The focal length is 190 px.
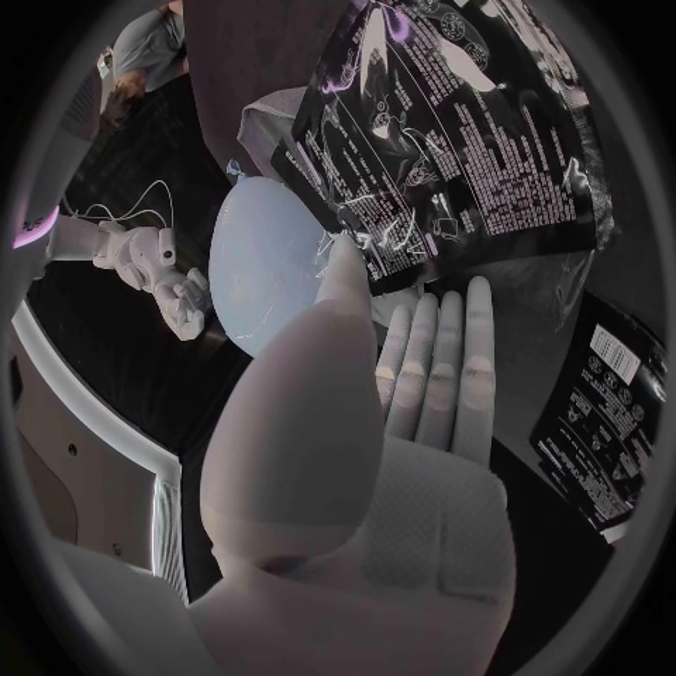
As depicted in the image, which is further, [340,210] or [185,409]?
[185,409]

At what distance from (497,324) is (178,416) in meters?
1.792

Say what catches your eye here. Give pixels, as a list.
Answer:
- packet [465, 127]

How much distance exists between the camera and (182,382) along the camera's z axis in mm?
1078

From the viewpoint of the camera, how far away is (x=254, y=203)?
161 millimetres

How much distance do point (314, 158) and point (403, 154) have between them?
65 millimetres

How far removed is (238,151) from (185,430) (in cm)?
167.4

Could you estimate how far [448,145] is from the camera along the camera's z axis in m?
0.060

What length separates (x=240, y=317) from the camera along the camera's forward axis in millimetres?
196

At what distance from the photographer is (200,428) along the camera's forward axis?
1184mm

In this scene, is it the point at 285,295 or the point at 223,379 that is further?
the point at 223,379

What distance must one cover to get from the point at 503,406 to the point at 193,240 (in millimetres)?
1566

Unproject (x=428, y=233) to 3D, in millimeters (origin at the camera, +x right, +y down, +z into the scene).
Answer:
(52, -51, 99)

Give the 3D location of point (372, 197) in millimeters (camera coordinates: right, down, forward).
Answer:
(20, -72, 106)

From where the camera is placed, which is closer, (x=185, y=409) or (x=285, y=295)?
(x=285, y=295)

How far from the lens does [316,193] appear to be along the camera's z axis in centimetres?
13.0

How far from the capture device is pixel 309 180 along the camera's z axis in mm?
125

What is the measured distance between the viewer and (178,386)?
3.510ft
